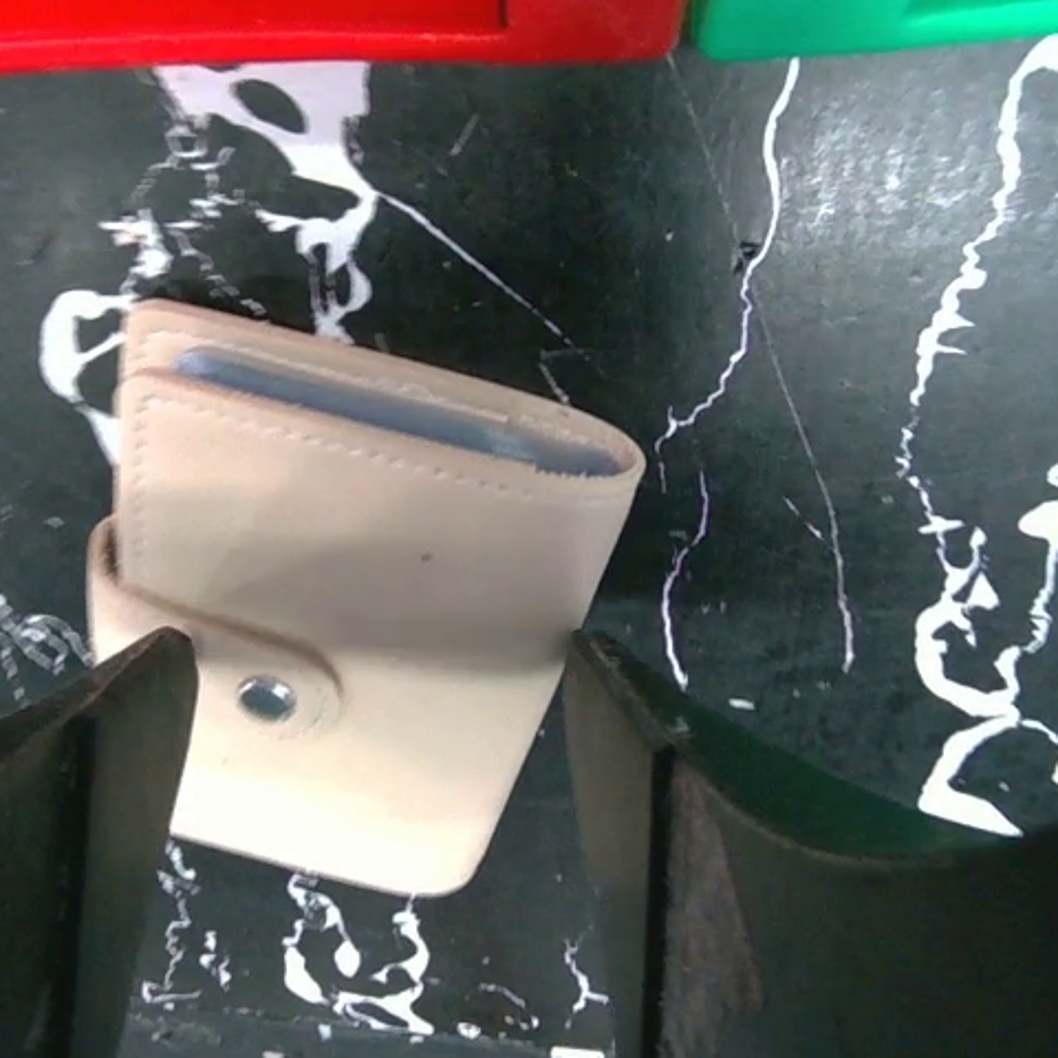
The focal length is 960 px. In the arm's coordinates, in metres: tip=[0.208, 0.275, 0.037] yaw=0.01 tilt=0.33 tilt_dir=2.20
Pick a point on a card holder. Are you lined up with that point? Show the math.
Card holder: pixel (369, 554)
Spot straight below the gripper: (374, 646)
Gap right in the picture ~ 0.000 m
Gap up in the picture ~ 0.017 m
Picture right, in the arm's axes = (cos(yaw), sin(yaw)) = (cos(0.01), sin(0.01)) = (1.000, 0.010)
Picture up, in the arm's axes = (-sin(yaw), cos(yaw)) = (-0.010, 1.000)
Move = gap right * picture right + gap up * picture up = 0.000 * (1.000, 0.010) + 0.017 * (-0.010, 1.000) = (0.000, 0.017) m
Target = tip + move = (0.208, 0.275) + (0.000, 0.017) = (0.208, 0.292) m
Length of the move = sqrt(0.000**2 + 0.017**2) = 0.017 m
Lined up (within 0.02 m)? 0.017 < 0.02, so yes
